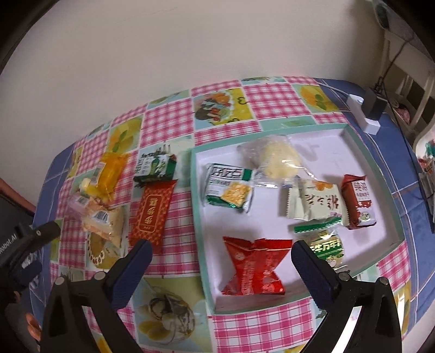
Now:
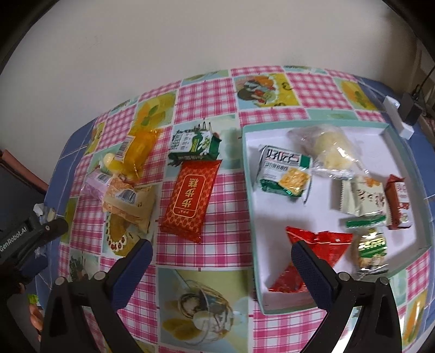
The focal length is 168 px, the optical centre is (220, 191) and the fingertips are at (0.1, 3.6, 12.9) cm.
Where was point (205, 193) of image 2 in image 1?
[162, 211]
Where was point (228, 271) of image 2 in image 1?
[185, 277]
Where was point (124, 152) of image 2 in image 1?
[97, 177]
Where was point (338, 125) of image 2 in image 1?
[287, 133]
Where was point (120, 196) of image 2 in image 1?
[95, 217]
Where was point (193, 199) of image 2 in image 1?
[153, 217]
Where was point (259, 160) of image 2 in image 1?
[206, 178]
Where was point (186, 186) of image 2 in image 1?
[147, 205]
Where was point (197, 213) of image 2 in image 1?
[156, 228]
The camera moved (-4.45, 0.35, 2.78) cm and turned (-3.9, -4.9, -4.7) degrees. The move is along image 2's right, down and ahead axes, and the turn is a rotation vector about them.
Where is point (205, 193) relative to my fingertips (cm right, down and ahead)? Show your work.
In image 1: (162, 211)
Lens distortion: too large to triangulate
Estimated depth ≈ 20.7 cm
Right of the camera = (x - centre x) × depth / focal length = (205 - 220) × 20.7 / 168 = -1.8 cm
Down from the camera = (y - centre y) × depth / focal length = (193 - 191) × 20.7 / 168 = 0.2 cm
From the fingertips = (right, down, depth) - fingertips = (-1.8, 0.2, 20.7) - (0.1, 3.6, 12.9) = (-1.9, -3.4, 7.8) cm
Between the fingers? no
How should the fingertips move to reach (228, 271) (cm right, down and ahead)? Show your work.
In image 1: (185, 277)
Lens distortion: too large to triangulate
Estimated depth ≈ 17.3 cm
Right of the camera ≈ 0.9 cm
Down from the camera ≈ 9.0 cm
From the fingertips = (right, down, depth) - fingertips = (0.9, 9.0, 17.3) - (0.1, 3.6, 12.9) = (0.8, 5.4, 4.4) cm
Between the fingers? no
